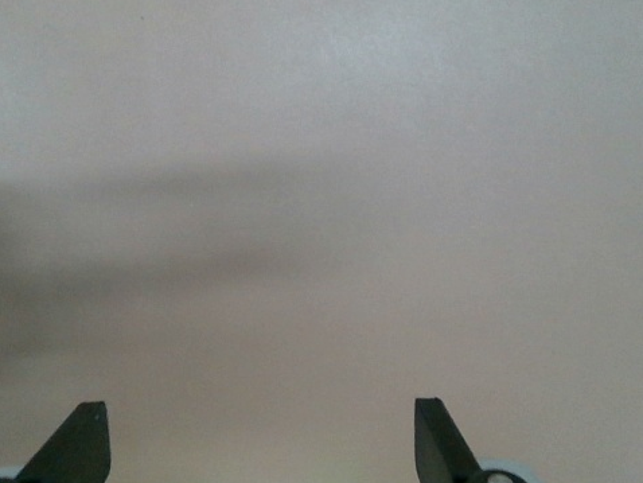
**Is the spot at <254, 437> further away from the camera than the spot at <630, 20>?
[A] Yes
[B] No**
A

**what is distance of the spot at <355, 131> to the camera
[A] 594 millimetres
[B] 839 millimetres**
A

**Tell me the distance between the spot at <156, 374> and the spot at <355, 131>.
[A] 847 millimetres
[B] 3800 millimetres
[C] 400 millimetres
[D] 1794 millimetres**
C

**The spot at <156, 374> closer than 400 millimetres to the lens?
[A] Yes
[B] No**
B

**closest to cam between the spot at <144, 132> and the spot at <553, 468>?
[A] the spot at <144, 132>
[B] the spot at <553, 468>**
A

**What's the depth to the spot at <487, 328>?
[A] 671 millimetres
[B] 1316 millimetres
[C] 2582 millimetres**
A

